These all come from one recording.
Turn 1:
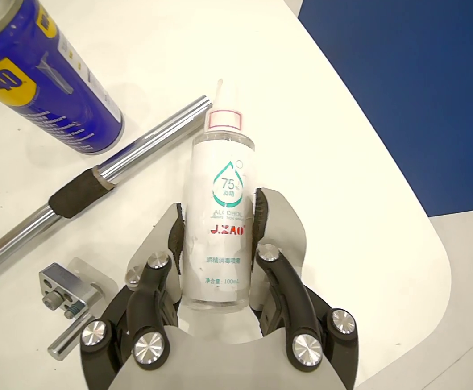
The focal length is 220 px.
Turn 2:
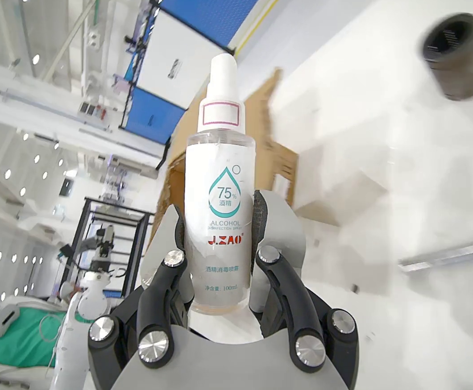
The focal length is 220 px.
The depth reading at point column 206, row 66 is 118 inches.
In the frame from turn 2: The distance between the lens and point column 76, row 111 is 140 inches.
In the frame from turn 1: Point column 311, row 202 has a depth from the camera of 6 inches.
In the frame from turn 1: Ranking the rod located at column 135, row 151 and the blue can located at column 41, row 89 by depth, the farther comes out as the rod.
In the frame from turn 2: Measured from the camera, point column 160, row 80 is 128 inches away.
